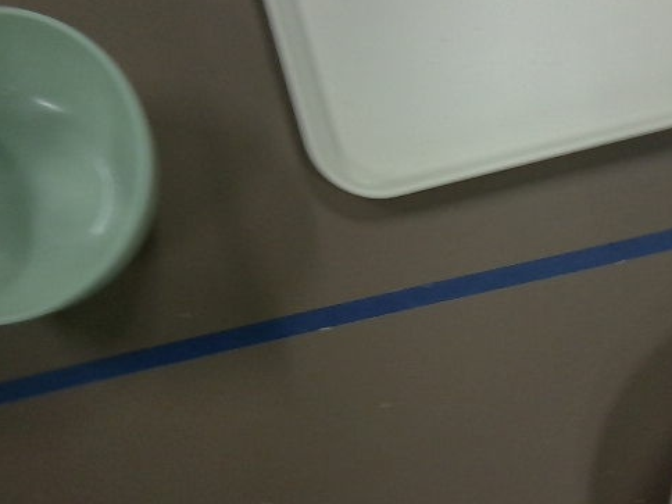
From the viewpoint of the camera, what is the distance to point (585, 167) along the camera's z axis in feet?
1.06

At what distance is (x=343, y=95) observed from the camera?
0.33m

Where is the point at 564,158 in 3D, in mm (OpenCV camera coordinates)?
(117, -48, 324)

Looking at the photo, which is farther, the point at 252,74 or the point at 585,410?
the point at 252,74

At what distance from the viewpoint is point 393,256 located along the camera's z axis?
1.064 feet

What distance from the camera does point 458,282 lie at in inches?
12.59

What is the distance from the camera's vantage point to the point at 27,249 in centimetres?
31.5

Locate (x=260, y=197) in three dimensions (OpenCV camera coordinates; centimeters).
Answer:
(-3.8, -2.8, 33.2)

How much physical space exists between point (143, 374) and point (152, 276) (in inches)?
1.89

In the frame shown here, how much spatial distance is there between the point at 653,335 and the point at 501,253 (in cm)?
8.4

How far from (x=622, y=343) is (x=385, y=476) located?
13.3 cm

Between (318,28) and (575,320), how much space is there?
0.20m

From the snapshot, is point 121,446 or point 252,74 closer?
point 121,446

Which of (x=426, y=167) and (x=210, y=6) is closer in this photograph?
(x=426, y=167)

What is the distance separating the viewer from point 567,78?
328 mm

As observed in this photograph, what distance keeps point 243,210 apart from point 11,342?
0.435ft

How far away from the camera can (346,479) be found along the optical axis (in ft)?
1.02

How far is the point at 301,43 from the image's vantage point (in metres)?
0.34

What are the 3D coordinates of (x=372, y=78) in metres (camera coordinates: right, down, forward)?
(0.019, -0.090, 0.334)

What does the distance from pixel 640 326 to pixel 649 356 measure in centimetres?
1.5

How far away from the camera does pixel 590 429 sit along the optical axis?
0.30 meters
